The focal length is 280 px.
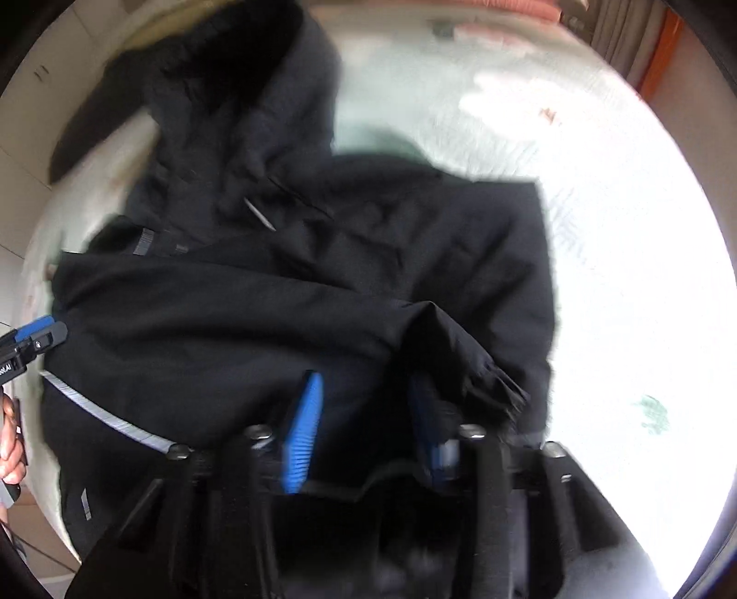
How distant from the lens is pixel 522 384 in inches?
4.25

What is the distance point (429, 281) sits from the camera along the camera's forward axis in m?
0.141

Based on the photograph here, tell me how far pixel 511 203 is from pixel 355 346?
113mm

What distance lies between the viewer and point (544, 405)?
4.07 inches

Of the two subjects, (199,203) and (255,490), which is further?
(199,203)

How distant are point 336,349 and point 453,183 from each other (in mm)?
111

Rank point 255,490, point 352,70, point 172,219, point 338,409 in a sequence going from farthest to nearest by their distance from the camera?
point 352,70, point 172,219, point 338,409, point 255,490

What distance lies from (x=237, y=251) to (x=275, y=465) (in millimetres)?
129

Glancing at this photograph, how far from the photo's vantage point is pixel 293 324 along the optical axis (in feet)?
0.425

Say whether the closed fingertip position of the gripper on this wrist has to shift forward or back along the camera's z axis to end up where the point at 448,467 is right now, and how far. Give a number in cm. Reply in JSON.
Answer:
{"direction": "back", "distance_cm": 5.9}

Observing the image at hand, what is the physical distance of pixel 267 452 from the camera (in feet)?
0.216

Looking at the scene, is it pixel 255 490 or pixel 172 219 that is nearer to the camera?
pixel 255 490

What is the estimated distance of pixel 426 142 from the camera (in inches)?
7.49

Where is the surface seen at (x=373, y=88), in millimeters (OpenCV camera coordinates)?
(8, -220, 220)

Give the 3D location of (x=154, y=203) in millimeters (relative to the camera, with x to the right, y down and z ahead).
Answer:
(-179, -89, 177)

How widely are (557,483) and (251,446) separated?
0.084 metres

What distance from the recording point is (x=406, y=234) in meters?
0.143

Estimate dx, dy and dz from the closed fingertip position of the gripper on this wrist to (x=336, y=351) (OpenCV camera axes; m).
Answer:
(-0.014, -0.017, 0.001)

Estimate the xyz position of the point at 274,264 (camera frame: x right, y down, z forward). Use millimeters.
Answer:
(-50, -25, 150)

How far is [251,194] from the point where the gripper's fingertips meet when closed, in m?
0.145

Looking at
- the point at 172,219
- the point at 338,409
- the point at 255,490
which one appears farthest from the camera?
the point at 172,219

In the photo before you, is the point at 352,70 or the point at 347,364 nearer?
the point at 347,364

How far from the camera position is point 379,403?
123mm

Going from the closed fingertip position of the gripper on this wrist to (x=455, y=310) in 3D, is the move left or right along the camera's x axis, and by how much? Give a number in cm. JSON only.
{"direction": "right", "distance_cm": 4.2}

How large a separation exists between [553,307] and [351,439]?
0.115m

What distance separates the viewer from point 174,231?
17.0 centimetres

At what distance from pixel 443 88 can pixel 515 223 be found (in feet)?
0.636
